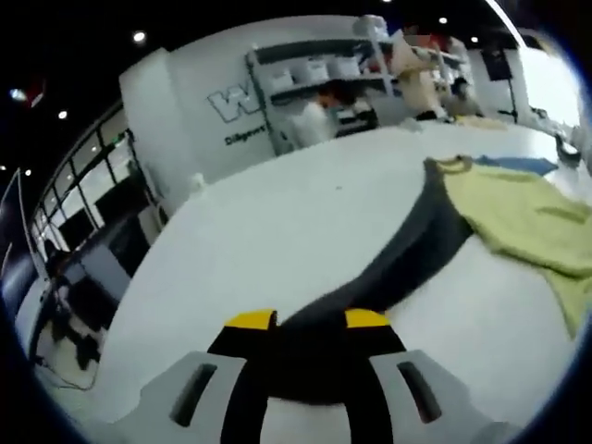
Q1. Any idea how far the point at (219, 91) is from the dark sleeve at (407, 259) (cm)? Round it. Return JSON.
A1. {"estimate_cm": 267}

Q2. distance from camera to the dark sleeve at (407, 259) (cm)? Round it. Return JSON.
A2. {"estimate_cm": 17}

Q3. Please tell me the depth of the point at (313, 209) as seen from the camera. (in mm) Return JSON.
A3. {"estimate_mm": 338}

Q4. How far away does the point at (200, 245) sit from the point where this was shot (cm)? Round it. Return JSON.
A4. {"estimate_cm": 35}

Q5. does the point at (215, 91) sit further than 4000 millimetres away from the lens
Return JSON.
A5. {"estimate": false}

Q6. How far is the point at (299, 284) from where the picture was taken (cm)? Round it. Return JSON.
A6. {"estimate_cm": 20}

